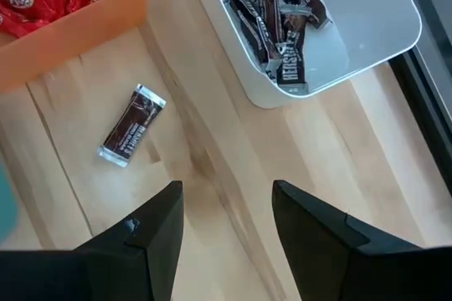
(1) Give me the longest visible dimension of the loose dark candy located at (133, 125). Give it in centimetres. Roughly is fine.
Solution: 8 cm
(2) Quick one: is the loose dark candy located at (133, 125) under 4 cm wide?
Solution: yes
